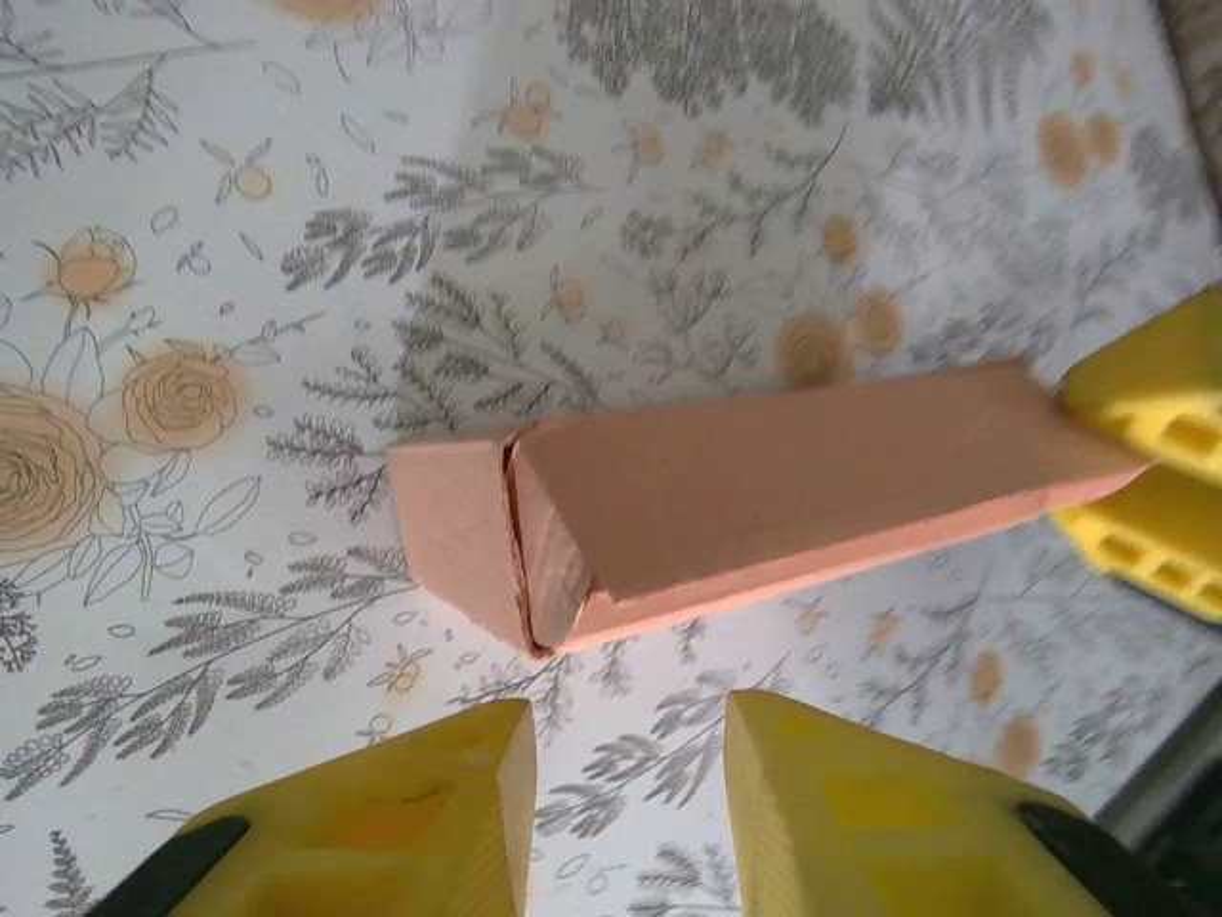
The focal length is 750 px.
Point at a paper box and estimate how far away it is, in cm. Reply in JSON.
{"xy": [569, 533], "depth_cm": 11.7}
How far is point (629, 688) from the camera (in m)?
0.25
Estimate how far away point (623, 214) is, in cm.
26.4
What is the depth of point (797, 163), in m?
0.30
